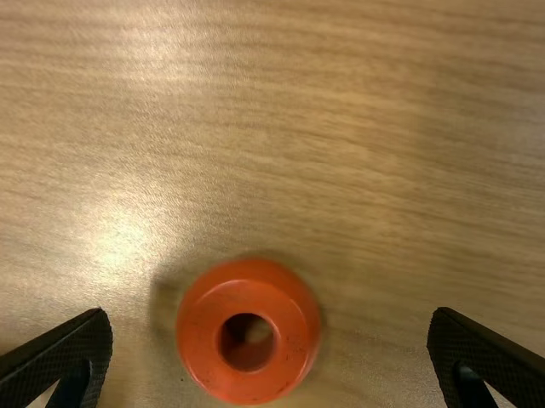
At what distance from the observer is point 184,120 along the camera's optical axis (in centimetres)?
10.9

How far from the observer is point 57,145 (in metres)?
0.110

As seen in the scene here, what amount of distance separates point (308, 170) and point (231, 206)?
0.028m

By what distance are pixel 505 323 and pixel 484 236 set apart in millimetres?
30

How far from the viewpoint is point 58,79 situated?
0.109 meters

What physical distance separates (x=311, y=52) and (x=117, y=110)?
66 millimetres

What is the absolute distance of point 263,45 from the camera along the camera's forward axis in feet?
0.349

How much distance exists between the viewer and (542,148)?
10.6 cm

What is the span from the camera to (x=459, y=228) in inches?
4.26

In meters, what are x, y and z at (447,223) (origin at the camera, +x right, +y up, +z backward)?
(0.059, -0.006, -0.108)

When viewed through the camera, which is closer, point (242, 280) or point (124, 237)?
point (242, 280)

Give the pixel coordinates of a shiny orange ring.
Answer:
(202, 339)

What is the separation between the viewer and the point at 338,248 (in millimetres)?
110

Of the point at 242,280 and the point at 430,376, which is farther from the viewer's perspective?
the point at 430,376

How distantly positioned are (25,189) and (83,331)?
59 millimetres

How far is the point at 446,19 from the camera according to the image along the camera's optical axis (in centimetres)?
10.4

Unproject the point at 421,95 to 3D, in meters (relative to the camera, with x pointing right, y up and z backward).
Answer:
(0.050, 0.036, -0.106)
